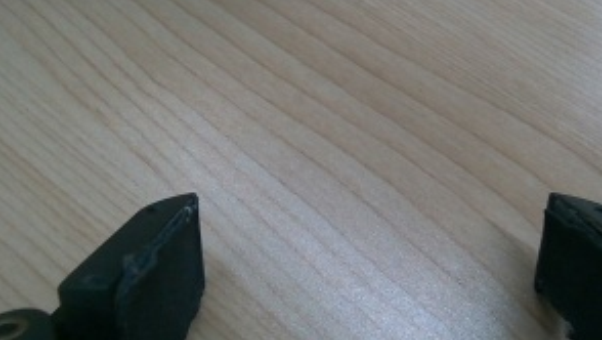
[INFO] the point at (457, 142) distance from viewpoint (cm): 12.0
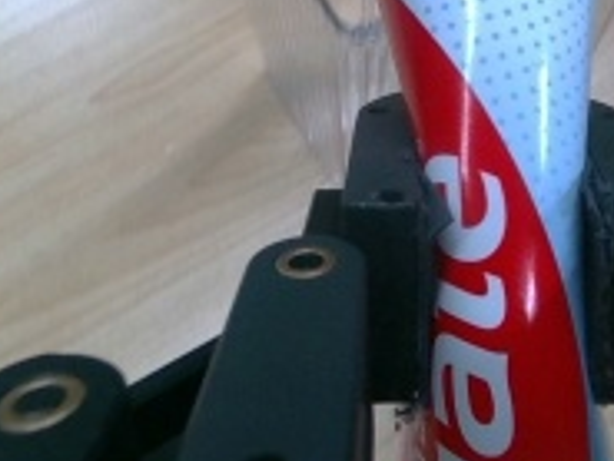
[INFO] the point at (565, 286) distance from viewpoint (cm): 8.1
